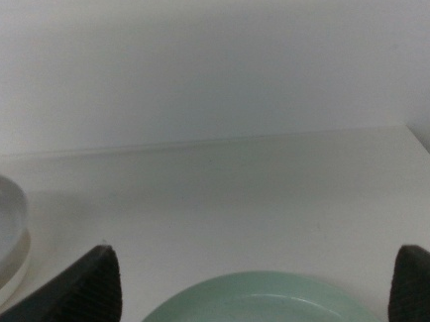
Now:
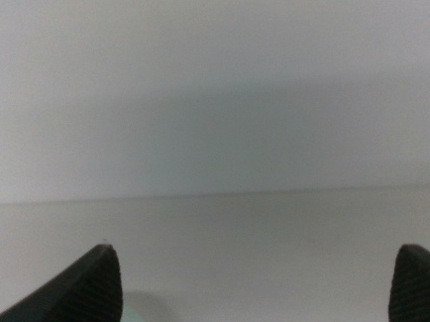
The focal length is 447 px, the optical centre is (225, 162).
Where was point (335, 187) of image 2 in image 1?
[242, 137]
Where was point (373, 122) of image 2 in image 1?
[272, 61]
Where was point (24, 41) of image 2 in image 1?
out of view
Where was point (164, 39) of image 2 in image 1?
out of view
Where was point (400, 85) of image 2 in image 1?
[294, 22]
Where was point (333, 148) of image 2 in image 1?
[237, 90]
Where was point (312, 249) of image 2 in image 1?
[214, 176]
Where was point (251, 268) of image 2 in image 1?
[149, 192]
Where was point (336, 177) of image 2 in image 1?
[242, 125]
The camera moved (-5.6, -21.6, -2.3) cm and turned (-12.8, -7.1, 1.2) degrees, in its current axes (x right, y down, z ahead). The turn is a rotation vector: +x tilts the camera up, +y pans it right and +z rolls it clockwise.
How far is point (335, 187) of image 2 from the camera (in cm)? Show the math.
Same point in image 1: (242, 137)
Lens distortion: small
Corrected for the turn = (242, 137) rotated by (12.8, 7.1, -1.2) degrees = (298, 32)
Shift in y = 32 - 187 = -155 px
Pixels from centre = 32 - 162 = -130 px
Depth = (focal length * move down - pixels from centre * move ahead) / shift = (447 * (-21.6) - (-130) * (-2.3)) / (-155) = (-9655.2 - 299) / (-155) = -9954.2 / (-155) = 64.2 cm
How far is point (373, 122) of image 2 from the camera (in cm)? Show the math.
Same point in image 1: (272, 61)
Lens distortion: small
Corrected for the turn = (272, 61) rotated by (12.8, 7.1, -1.2) degrees = (332, -57)
Shift in y = -57 - 122 = -179 px
Pixels from centre = -57 - 162 = -219 px
Depth = (focal length * move down - pixels from centre * move ahead) / shift = (447 * (-21.6) - (-219) * (-2.3)) / (-179) = (-9655.2 - 503.7) / (-179) = -10158.9 / (-179) = 56.8 cm
